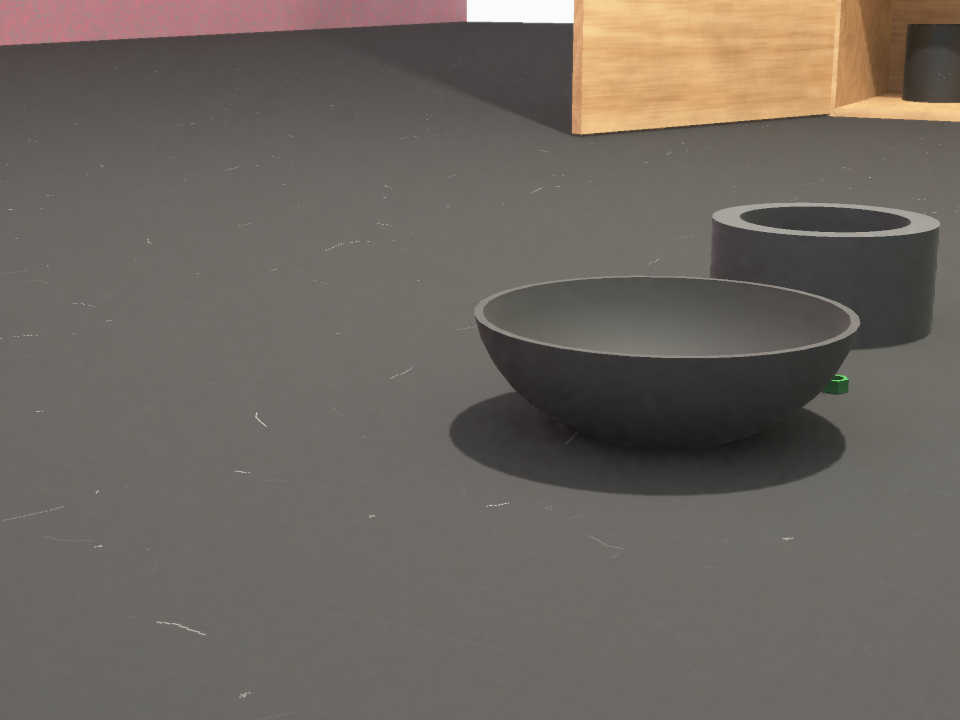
Prompt: Is the spot at pixel column 767, row 398 nearer to the point the photo was taken from than the bowl at column 665, row 326? Answer in JSON.
Response: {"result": true}

Prompt: What's the distance to the spot at pixel column 224, row 79 from the camera position? [inches] Answer in JSON.
Response: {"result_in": 92.4}

Prompt: Please tell me the depth of the nut at column 837, row 385 as seen from the camera. [inches] Answer in JSON.
Response: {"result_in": 22.7}

